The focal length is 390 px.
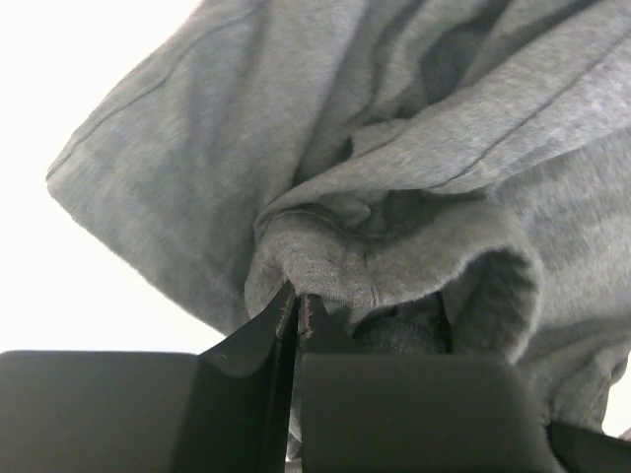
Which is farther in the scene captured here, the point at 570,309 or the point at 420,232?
the point at 570,309

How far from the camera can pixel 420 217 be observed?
144mm

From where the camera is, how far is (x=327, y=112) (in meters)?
0.140

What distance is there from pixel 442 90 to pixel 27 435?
0.474 ft

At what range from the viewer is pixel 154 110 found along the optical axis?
130 mm

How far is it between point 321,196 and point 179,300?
0.227ft

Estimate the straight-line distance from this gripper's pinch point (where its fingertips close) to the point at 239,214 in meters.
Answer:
0.035

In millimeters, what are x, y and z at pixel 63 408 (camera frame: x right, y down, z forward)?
(-20, 14, 31)

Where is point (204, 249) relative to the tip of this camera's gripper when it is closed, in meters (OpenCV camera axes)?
(-0.037, -0.013, 0.002)

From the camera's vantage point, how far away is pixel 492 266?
14.6 centimetres

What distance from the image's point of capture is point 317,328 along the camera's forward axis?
0.094m

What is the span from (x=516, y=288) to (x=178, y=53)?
0.472ft

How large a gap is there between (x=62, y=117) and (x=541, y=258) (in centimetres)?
19.1

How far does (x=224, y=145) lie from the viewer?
140 millimetres

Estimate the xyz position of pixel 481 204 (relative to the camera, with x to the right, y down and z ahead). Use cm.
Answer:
(6.0, -1.3, 13.9)

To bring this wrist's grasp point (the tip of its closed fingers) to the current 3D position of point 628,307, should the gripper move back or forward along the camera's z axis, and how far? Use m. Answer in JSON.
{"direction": "forward", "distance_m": 0.026}

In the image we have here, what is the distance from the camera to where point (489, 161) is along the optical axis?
0.122 metres

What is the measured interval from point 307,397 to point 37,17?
0.152 meters

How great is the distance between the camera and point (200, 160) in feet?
0.460

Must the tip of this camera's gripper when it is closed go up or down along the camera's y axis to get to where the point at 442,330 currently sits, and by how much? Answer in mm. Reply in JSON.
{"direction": "down", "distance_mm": 23}

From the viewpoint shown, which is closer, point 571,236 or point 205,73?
point 205,73

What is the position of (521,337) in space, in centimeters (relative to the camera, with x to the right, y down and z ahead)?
(7.6, 3.6, 14.2)

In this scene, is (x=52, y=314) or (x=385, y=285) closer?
(x=385, y=285)

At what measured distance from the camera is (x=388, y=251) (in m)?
0.138

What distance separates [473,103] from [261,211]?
81 mm
